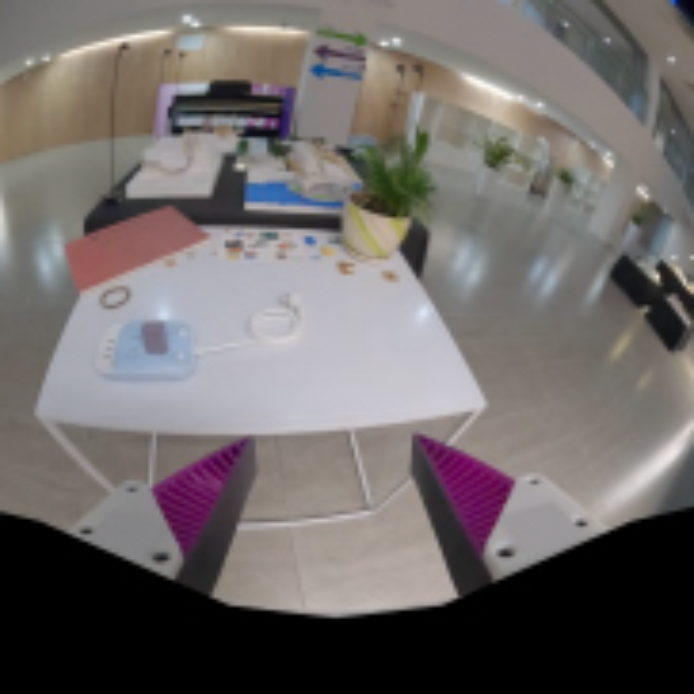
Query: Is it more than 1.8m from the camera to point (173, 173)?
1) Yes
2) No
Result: 2
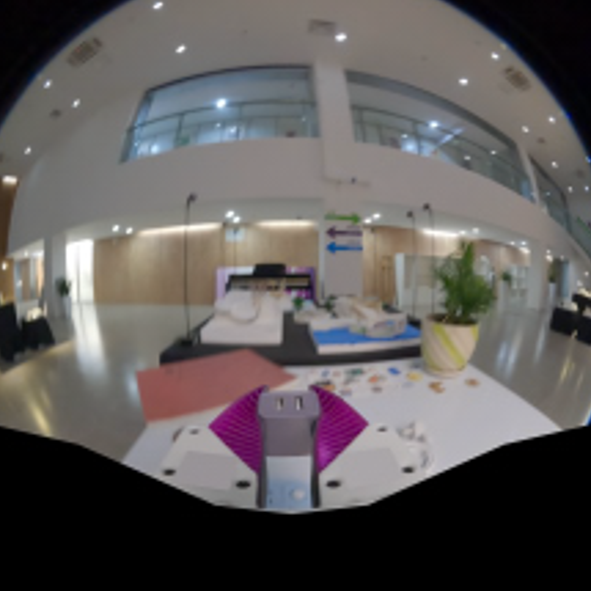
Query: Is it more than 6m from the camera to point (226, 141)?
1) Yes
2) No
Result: 2
